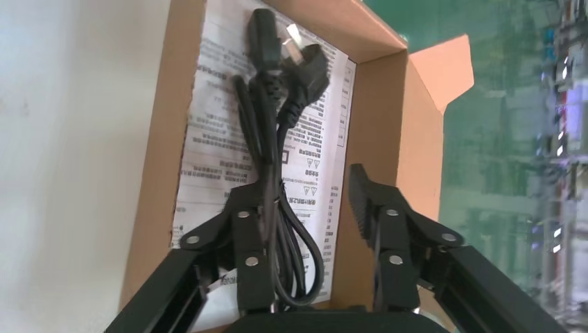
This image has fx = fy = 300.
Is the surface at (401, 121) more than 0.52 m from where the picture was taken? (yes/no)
No.
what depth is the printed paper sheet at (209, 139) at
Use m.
0.180
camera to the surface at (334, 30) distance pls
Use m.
0.228
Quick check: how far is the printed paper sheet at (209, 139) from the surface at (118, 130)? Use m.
0.048
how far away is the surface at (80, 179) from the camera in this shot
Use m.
0.150
